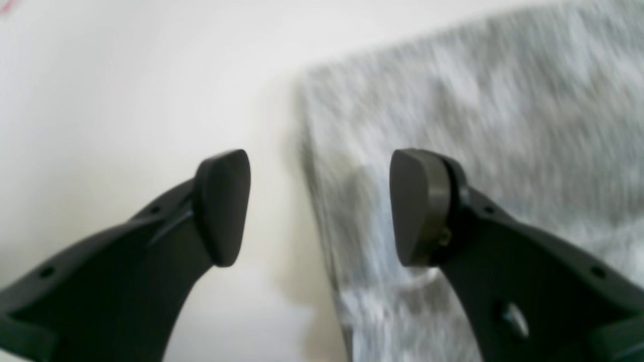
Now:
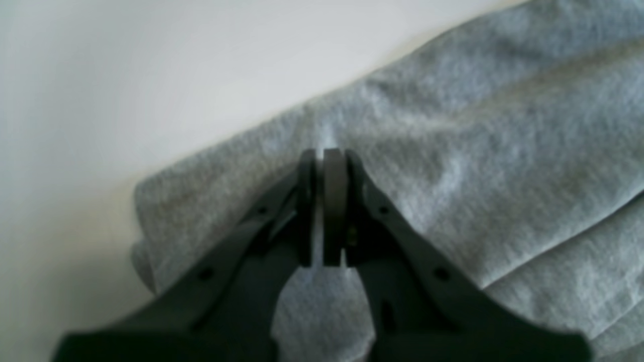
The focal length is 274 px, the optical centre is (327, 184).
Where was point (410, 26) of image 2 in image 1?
out of view
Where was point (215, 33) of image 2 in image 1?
out of view
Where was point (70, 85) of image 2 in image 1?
out of view
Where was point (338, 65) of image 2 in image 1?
out of view
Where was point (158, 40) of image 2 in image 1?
out of view
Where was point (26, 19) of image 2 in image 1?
out of view
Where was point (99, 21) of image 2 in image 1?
out of view
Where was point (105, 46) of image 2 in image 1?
out of view
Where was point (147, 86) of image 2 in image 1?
out of view
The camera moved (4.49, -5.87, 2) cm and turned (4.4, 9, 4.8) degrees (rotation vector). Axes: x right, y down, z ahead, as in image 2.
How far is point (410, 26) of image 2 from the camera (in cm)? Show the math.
In image 1: out of view, so can't triangulate
Estimated depth ≈ 12.2 cm
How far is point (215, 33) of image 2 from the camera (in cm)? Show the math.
In image 1: out of view, so can't triangulate
Estimated depth ≈ 13.7 cm
